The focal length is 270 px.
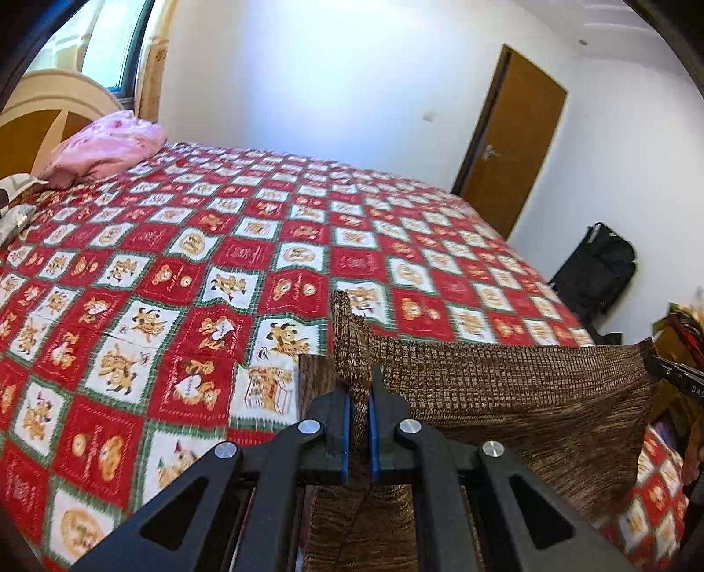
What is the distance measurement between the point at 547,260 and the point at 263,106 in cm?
216.5

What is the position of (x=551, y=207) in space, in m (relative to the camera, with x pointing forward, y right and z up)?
(1.562, 1.483, 0.739)

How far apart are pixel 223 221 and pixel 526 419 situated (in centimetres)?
50.6

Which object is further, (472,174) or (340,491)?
(472,174)

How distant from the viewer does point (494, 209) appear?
5.420ft

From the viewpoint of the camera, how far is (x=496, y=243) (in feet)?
2.313

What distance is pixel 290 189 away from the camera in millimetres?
621

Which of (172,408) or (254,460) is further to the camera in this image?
(172,408)

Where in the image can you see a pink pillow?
[100, 149]

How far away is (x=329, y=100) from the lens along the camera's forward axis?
1194 mm

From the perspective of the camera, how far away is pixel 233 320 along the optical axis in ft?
0.919

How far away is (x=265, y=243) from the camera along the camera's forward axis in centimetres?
40.9

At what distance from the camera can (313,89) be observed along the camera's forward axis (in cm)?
113.2

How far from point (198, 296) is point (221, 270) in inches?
2.35

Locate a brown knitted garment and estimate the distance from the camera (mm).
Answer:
[506, 387], 128 mm

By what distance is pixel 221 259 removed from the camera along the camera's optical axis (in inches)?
13.89

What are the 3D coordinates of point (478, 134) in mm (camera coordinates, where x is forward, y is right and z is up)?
(1335, 777, 1077)

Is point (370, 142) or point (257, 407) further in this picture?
point (370, 142)

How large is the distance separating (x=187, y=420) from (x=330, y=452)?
184 mm
